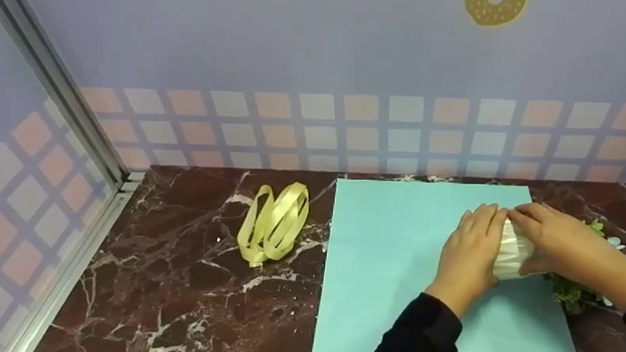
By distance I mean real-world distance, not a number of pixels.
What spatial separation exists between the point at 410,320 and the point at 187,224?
0.463m

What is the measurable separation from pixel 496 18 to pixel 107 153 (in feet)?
2.464

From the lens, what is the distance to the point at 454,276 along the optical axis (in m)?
0.499

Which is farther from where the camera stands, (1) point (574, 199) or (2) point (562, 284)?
(1) point (574, 199)

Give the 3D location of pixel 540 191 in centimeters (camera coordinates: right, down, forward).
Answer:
(43.4, 2.9, 73.2)

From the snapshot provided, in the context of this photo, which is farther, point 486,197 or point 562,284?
point 486,197

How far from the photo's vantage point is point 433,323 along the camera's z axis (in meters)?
0.437

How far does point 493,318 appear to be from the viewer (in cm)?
56.6

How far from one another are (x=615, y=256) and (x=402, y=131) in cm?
40.3

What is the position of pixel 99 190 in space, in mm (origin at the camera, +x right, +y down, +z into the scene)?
(-422, 32, 890)

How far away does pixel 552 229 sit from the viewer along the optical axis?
471mm

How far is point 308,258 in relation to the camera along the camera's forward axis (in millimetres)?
685

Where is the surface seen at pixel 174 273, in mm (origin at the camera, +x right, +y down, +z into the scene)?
(-219, 158, 692)

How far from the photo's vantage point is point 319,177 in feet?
2.705

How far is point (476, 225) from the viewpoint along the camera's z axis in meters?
0.541

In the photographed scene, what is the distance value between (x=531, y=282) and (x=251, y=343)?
0.434 meters

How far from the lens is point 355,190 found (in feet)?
2.565

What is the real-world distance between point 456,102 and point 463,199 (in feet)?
0.607

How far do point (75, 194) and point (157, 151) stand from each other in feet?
0.525

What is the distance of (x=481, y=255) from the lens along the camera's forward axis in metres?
0.508
